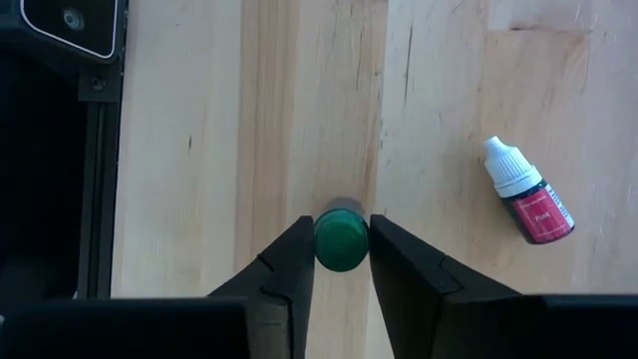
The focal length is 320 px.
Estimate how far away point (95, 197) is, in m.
0.175
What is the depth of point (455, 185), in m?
0.147
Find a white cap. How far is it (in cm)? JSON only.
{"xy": [514, 175], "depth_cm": 13.0}
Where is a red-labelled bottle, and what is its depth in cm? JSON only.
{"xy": [530, 199], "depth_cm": 12.8}
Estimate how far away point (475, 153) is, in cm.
14.6
